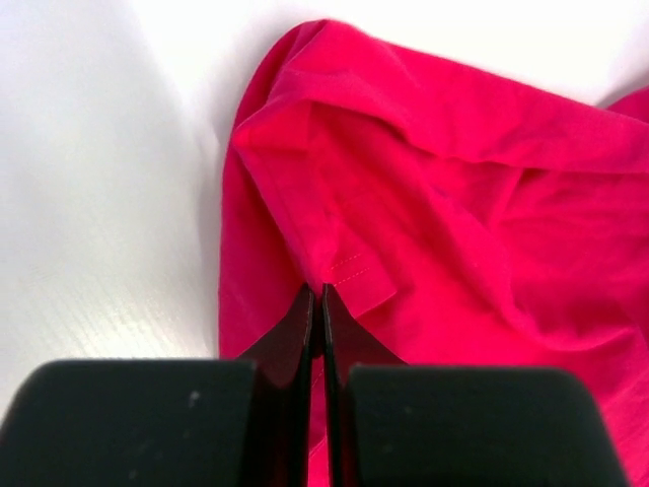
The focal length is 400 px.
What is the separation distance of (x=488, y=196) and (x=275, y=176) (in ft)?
0.354

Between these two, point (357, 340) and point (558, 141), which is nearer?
point (357, 340)

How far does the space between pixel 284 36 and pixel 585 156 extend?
16.2cm

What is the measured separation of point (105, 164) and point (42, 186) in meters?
0.024

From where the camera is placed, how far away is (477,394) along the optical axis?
3.2cm

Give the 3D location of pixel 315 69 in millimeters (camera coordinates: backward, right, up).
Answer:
(-153, -4, 68)

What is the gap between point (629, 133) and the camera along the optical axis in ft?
0.686

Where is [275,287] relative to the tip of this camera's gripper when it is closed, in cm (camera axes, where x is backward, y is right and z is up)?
(-1.9, -1.8, 0.1)

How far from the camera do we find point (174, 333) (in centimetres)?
17.2

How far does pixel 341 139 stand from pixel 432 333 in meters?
0.106

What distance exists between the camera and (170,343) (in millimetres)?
172

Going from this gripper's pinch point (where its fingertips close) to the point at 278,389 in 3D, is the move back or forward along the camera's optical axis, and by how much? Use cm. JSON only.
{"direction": "back", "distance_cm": 10.8}

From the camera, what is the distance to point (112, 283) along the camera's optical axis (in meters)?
0.161

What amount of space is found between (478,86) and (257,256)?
0.133m

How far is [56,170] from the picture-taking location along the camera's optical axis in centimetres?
15.0

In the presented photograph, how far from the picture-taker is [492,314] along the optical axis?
0.691 ft

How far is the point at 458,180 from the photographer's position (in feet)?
0.642

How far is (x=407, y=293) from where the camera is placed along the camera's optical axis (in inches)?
7.59

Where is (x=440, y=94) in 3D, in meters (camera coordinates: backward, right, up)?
(-0.186, 0.054, 0.071)

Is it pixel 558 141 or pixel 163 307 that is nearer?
pixel 163 307

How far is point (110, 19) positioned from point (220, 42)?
4.1 centimetres

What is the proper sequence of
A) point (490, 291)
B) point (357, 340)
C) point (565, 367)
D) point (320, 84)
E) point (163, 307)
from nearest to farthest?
point (357, 340)
point (320, 84)
point (163, 307)
point (490, 291)
point (565, 367)

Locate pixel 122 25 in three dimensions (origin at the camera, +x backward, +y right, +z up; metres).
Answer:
(-0.151, -0.078, 0.084)

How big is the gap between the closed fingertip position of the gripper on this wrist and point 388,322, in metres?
0.056

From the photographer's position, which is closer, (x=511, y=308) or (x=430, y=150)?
(x=430, y=150)

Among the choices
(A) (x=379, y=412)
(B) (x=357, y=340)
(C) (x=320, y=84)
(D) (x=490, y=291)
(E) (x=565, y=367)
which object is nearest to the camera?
(A) (x=379, y=412)

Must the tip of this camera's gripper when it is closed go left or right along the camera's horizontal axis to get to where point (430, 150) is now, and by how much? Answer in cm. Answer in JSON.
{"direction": "right", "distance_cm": 5.1}
